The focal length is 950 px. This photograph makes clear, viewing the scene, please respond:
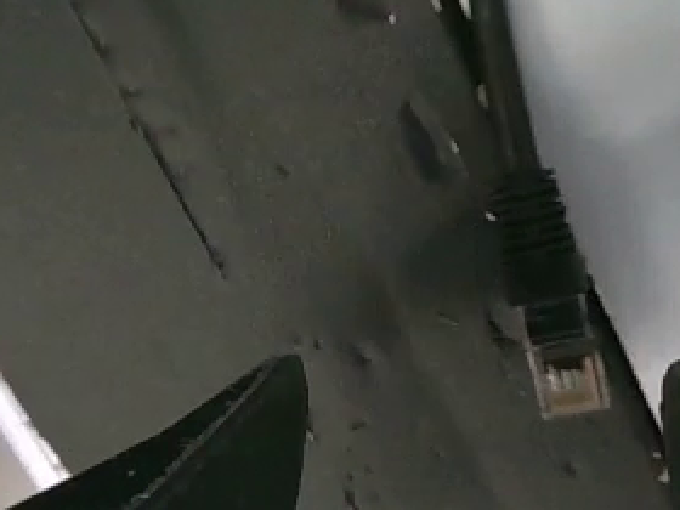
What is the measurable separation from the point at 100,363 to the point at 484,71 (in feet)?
0.324

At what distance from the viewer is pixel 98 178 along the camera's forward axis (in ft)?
0.610

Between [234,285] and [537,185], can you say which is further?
[234,285]

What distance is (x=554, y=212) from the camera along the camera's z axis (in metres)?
0.156

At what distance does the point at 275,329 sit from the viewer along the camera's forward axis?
18.5 centimetres

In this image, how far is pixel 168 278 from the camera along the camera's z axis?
0.188 m

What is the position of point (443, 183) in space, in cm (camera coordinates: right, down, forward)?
(1.8, -1.3, 16.6)

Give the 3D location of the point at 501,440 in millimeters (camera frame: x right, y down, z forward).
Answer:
(31, 35, 178)

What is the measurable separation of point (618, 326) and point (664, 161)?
0.104 ft

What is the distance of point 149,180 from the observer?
0.183m

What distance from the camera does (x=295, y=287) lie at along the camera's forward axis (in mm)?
180

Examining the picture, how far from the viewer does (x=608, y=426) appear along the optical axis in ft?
0.565

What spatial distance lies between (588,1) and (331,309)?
0.072 meters

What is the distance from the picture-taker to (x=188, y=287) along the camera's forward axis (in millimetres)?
187

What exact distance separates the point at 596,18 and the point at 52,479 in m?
0.150

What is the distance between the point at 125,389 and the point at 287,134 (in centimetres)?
6.6

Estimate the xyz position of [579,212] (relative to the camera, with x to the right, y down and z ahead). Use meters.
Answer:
(0.042, -0.007, 0.163)

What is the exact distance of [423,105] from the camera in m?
0.162
